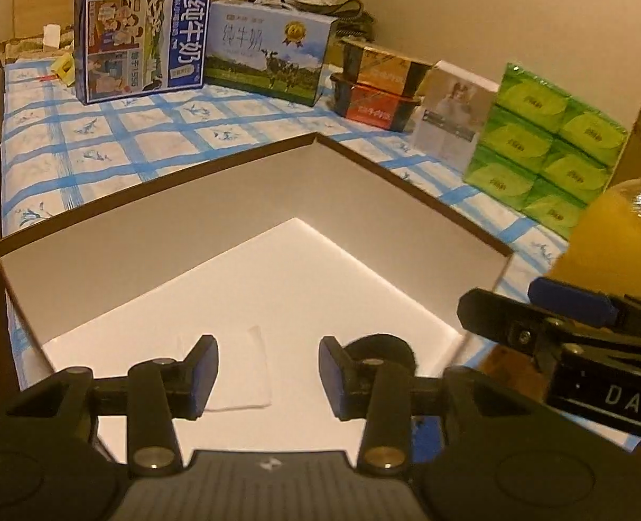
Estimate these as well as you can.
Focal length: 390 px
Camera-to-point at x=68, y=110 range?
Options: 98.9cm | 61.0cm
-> 61.0cm
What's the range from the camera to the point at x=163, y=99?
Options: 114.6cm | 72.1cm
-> 72.1cm
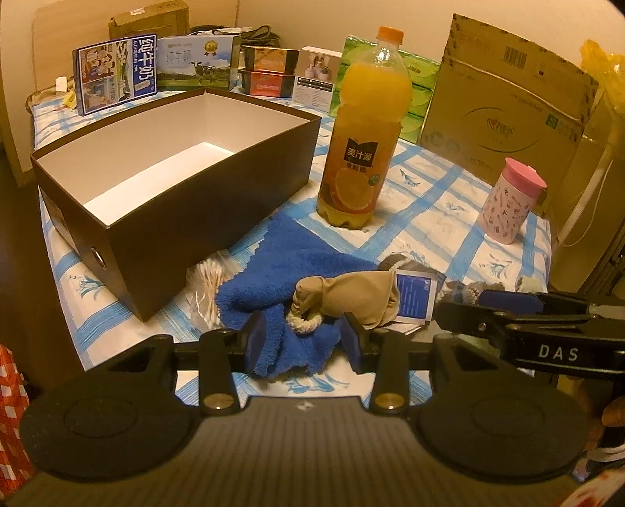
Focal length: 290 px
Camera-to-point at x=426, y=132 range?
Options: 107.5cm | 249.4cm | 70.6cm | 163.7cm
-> 70.6cm
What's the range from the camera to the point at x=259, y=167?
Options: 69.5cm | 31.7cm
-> 31.7cm
